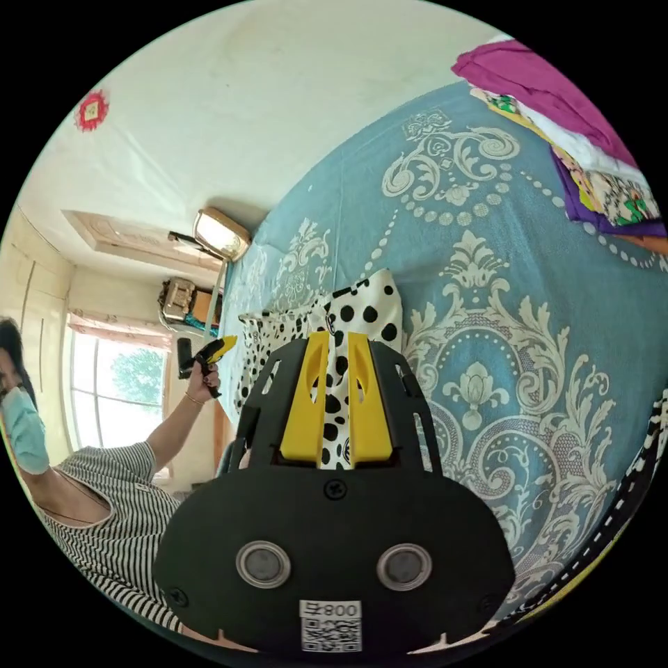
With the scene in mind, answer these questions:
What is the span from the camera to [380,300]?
0.288 meters

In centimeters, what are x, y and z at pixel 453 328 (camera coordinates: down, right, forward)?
(-1.5, 15.0, 22.3)

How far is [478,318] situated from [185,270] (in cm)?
341.1

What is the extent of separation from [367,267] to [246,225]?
128.7cm

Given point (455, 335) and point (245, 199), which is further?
point (245, 199)

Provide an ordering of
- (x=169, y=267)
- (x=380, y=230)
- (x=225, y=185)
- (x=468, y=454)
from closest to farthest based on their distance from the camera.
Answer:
(x=468, y=454), (x=380, y=230), (x=225, y=185), (x=169, y=267)

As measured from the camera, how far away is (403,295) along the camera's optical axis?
289mm

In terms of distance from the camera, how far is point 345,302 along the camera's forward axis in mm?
332

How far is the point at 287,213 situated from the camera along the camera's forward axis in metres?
0.781

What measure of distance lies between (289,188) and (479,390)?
116.9cm

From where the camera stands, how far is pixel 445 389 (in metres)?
0.220

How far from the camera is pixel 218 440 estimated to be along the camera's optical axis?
12.333ft

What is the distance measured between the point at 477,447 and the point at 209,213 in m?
1.610

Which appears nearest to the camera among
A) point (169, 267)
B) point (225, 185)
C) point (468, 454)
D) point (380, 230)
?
point (468, 454)

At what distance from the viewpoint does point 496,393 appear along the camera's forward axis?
17.2cm

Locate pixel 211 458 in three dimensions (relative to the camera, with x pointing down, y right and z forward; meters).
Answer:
(2.888, -3.030, 3.652)

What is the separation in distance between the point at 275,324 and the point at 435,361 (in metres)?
0.514

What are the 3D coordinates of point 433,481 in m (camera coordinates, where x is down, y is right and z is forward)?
(0.043, 0.030, 0.046)

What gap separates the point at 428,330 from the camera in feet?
0.817

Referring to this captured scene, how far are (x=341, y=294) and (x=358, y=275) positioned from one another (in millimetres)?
75

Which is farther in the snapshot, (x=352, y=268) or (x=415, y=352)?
(x=352, y=268)

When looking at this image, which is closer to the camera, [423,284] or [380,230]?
[423,284]

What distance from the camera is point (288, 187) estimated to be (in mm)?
839
